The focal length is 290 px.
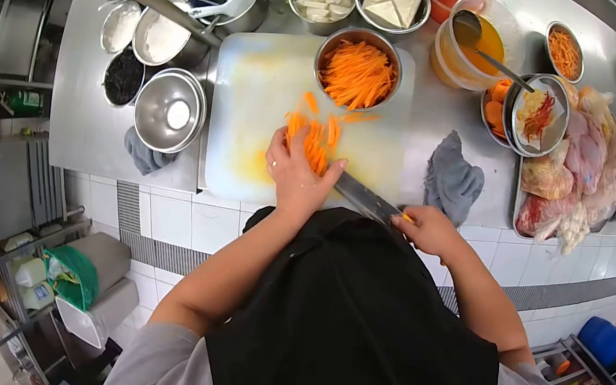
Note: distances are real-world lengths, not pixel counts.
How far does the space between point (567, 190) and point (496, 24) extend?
0.377 metres

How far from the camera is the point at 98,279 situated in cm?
127.7

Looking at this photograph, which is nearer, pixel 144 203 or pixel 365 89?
pixel 365 89

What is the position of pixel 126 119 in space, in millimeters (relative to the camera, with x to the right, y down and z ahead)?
(-463, -181, 598)

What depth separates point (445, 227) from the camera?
46.9 centimetres

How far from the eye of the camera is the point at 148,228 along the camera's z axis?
62.29 inches

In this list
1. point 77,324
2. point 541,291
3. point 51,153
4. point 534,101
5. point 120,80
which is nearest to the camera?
point 534,101

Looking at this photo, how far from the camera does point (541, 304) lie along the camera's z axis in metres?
1.498

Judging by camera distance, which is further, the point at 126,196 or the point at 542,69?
the point at 126,196

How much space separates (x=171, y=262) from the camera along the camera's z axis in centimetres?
164.0

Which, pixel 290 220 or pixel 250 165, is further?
pixel 250 165

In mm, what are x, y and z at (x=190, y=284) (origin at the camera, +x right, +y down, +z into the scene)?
(-172, 138, 378)

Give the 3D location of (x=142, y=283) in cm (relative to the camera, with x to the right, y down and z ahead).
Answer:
(-115.6, 65.8, 167.8)

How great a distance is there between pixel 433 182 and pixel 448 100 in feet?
0.572

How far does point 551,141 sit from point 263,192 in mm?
600

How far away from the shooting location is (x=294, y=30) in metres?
0.523

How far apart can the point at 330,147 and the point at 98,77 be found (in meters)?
0.658

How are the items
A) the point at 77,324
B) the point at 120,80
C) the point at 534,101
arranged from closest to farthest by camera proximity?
1. the point at 534,101
2. the point at 120,80
3. the point at 77,324

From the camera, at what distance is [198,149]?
60.1 cm

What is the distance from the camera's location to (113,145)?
628mm

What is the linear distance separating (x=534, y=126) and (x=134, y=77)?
0.830 metres

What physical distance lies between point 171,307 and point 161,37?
1.847ft

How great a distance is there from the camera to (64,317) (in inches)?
47.07
